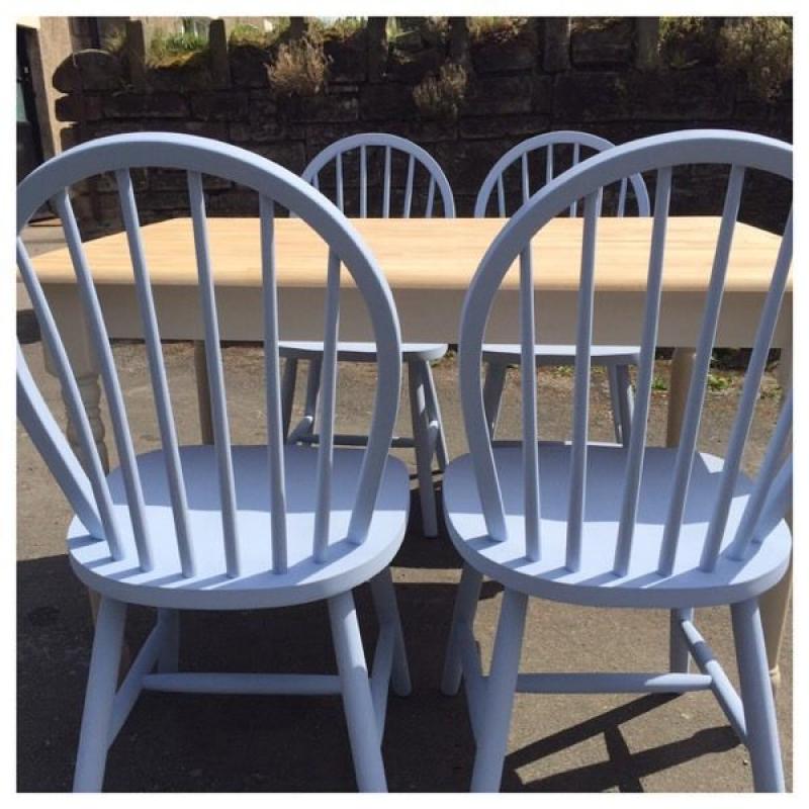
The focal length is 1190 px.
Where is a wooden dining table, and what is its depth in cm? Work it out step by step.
Position in the image: (428, 295)
Opposite edges: (39, 277), (786, 313)
Span in pixels = √((786 − 39)² + (313 − 277)²) = 748 px
True span ≈ 123.3 cm
Distance = focal length × true span / span in pixels = 1190 × 123.3 / 748 = 196.2 cm
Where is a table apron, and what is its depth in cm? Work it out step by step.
Position in the image: (430, 315)
Opposite edges: (56, 309), (789, 320)
Span in pixels = √((789 − 56)² + (320 − 309)²) = 733 px
True span ≈ 119.0 cm
Distance = focal length × true span / span in pixels = 1190 × 119.0 / 733 = 193.2 cm
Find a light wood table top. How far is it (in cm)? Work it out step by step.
Position in the image: (433, 252)
Opposite edges: (33, 262), (777, 247)
Span in pixels = √((777 − 33)² + (262 − 247)²) = 744 px
True span ≈ 130.8 cm
Distance = focal length × true span / span in pixels = 1190 × 130.8 / 744 = 209.2 cm
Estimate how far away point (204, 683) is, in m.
2.095
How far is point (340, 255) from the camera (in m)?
1.631
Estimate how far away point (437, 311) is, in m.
1.941
